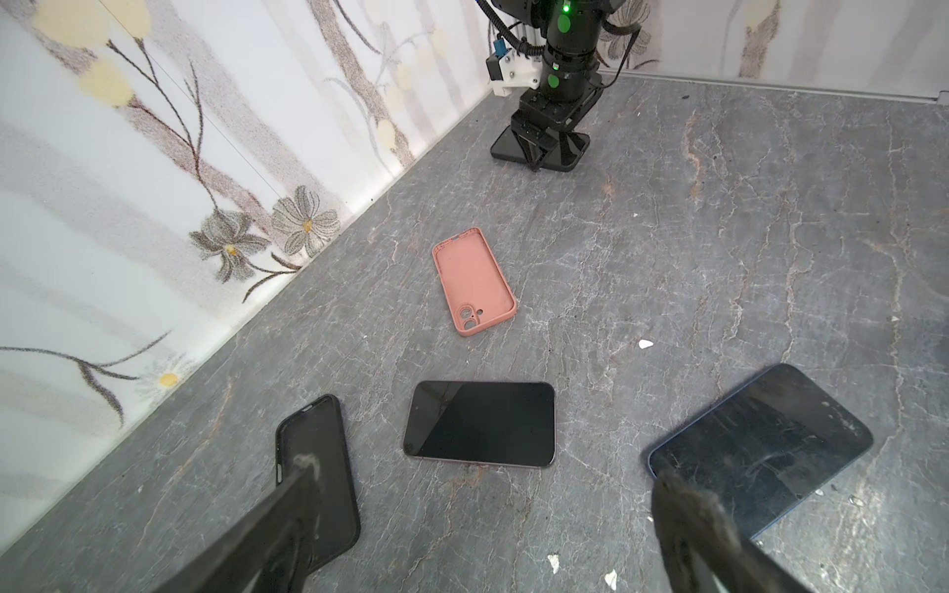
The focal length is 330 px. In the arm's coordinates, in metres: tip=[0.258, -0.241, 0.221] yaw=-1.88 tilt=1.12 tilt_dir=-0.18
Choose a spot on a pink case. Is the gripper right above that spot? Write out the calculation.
Pink case: at (479, 295)
Where the gripper would land: (555, 528)
Error right in the picture ≈ -0.060 m
Error up in the picture ≈ 0.223 m
Picture right, in the arm's axes = (cos(yaw), sin(yaw)) = (cos(-1.88), sin(-1.88)) = (-0.304, -0.953)
Picture up, in the arm's axes = (-sin(yaw), cos(yaw)) = (0.953, -0.304)
Move = error right · picture right + error up · picture up = -0.060 · (-0.304, -0.953) + 0.223 · (0.953, -0.304) = (0.231, -0.011) m
New position = tip + move = (0.258, -0.241) + (0.231, -0.011) = (0.489, -0.252) m
Distance to move = √(0.231² + (-0.011)²) = 0.231 m
Lined up (within 0.02 m)? 0.231 ≥ 0.02, so no
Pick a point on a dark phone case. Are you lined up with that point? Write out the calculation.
Dark phone case: at (311, 431)
Where the gripper would land: (555, 528)
Error right in the picture ≈ -0.253 m
Error up in the picture ≈ 0.090 m
Picture right, in the arm's axes = (cos(yaw), sin(yaw)) = (cos(-1.88), sin(-1.88)) = (-0.304, -0.953)
Picture up, in the arm's axes = (-sin(yaw), cos(yaw)) = (0.953, -0.304)
Move = error right · picture right + error up · picture up = -0.253 · (-0.304, -0.953) + 0.090 · (0.953, -0.304) = (0.163, 0.214) m
New position = tip + move = (0.258, -0.241) + (0.163, 0.214) = (0.421, -0.027) m
Distance to move = √(0.163² + 0.214²) = 0.269 m
Lined up (within 0.02 m)? 0.269 ≥ 0.02, so no
